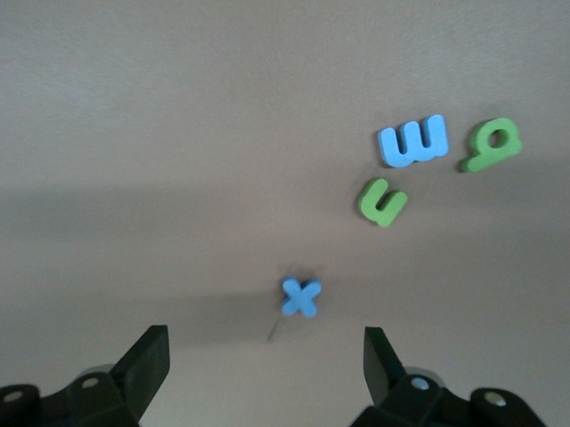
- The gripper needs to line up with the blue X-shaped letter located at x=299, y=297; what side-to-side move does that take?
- 0.7in right
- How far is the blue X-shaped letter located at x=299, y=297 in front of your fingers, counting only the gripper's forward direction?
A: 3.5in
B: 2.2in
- B: 2.2in
